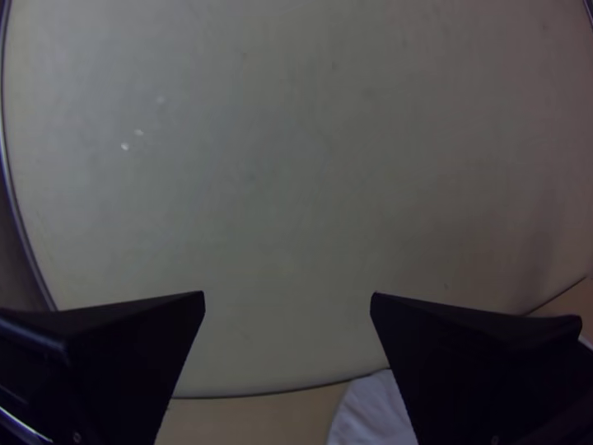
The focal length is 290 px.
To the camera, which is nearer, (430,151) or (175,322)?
(175,322)

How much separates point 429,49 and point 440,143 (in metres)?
0.16

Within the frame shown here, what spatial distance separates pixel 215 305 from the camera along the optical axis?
1.413 feet

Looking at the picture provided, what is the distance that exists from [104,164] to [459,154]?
1.858 ft

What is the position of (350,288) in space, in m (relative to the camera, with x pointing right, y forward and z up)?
(0.087, 0.443, -0.106)

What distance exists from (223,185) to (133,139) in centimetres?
15.8

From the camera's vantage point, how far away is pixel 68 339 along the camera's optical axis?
0.122ft

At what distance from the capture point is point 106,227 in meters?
0.38

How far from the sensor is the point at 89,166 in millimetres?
357

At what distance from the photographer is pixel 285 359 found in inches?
18.41

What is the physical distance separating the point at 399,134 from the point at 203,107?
0.28 meters

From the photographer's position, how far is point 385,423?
382mm

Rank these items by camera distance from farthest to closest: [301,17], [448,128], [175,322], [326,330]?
1. [326,330]
2. [448,128]
3. [301,17]
4. [175,322]

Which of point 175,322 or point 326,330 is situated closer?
point 175,322

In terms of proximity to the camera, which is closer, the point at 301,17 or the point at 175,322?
the point at 175,322

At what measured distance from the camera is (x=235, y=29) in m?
0.33

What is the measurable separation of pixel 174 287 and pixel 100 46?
1.382ft

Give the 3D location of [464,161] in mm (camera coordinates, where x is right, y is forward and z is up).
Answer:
(279, 408, 103)

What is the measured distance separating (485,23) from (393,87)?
0.28m

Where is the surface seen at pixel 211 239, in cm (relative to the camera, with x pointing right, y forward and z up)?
(-12.4, 40.5, -2.5)

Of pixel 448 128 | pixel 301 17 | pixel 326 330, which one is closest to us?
pixel 301 17

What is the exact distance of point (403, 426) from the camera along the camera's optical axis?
1.195ft

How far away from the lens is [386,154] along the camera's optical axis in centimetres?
39.7
